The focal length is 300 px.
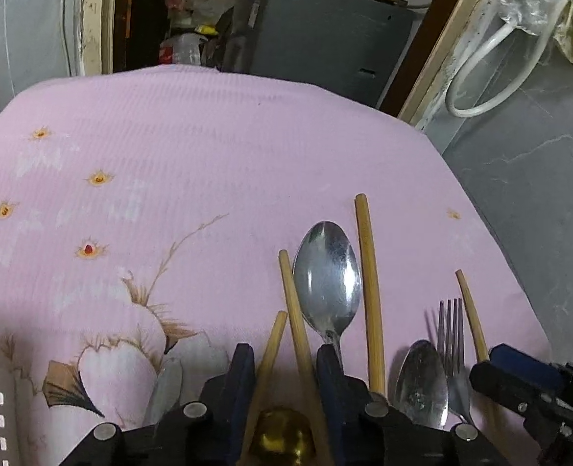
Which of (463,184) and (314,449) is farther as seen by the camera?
(463,184)

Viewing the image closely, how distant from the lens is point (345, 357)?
130 millimetres

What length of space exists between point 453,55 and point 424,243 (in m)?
0.578

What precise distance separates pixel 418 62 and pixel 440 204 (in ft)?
1.843

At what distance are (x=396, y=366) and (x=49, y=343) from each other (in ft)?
0.546

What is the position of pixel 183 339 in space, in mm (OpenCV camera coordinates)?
(-44, 44, 116)

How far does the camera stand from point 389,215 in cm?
20.4

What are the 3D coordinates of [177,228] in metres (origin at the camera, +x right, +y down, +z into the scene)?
(-0.056, -0.003, 0.148)

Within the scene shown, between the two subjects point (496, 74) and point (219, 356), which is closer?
point (219, 356)

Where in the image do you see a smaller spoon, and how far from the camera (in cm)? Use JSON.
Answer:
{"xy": [423, 386], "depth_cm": 11.2}

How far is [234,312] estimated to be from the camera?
0.130 m

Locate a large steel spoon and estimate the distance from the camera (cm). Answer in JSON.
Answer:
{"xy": [327, 278], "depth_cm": 13.8}

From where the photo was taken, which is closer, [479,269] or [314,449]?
[314,449]

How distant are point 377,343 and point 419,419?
0.147 ft

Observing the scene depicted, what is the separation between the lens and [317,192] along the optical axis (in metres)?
0.195

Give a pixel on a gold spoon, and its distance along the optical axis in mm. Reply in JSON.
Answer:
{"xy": [283, 436], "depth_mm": 100}

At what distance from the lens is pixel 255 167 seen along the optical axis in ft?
0.627

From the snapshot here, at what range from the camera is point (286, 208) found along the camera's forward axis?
17.8 cm

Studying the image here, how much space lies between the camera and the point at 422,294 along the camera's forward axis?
0.168m

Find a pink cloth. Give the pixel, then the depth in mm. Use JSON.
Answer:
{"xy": [191, 170], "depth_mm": 174}

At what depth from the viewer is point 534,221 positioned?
461 millimetres

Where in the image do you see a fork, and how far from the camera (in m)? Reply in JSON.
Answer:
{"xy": [452, 333], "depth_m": 0.153}
